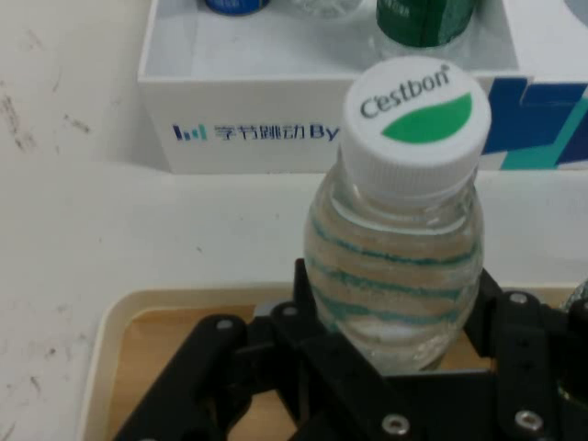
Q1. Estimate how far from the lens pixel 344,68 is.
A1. Approx. 387 mm

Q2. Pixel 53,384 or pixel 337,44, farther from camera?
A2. Pixel 337,44

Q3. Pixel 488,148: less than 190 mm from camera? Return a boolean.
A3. False

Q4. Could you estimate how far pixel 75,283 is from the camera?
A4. Approx. 319 mm

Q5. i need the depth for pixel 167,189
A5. Approx. 349 mm

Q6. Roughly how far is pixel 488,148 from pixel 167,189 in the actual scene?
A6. Approx. 197 mm

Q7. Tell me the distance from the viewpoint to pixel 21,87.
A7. Approx. 391 mm

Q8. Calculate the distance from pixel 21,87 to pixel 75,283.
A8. Approx. 162 mm

